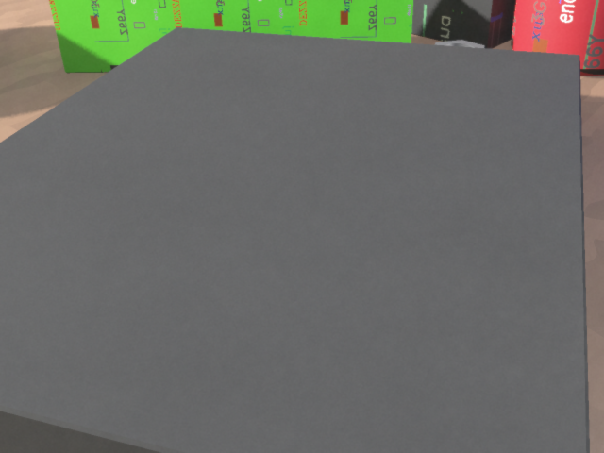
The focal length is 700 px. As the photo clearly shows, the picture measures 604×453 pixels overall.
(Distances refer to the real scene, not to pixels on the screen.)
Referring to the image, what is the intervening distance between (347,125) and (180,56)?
0.112 m

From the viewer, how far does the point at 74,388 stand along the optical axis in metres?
0.148

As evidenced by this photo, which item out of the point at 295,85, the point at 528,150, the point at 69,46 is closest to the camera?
the point at 528,150

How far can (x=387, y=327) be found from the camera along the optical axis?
0.161 meters

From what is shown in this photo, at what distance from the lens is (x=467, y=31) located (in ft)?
1.315

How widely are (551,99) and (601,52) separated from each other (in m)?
0.102

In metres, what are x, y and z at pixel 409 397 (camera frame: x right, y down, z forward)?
(0.022, 0.035, 0.143)

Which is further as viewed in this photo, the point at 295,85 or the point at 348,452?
the point at 295,85

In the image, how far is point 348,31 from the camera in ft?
1.214

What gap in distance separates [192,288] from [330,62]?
0.553ft

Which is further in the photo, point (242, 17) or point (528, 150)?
point (242, 17)

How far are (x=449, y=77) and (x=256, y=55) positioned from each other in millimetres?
91

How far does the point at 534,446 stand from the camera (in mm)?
132

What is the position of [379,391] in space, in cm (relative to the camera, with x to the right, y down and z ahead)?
(1.6, 3.4, 14.5)

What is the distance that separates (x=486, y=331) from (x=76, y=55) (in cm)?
30.5

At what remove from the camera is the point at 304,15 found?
367 millimetres

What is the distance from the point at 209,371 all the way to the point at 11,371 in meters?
0.044

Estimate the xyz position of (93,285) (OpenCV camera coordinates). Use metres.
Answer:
(-0.054, 0.015, 0.179)

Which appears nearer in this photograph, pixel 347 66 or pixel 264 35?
pixel 347 66

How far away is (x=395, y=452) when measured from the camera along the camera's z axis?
13.2cm

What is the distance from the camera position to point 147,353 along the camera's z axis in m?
0.157

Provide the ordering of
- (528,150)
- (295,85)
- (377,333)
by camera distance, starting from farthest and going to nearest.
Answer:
1. (295,85)
2. (528,150)
3. (377,333)

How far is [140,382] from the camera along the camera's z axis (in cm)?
14.9
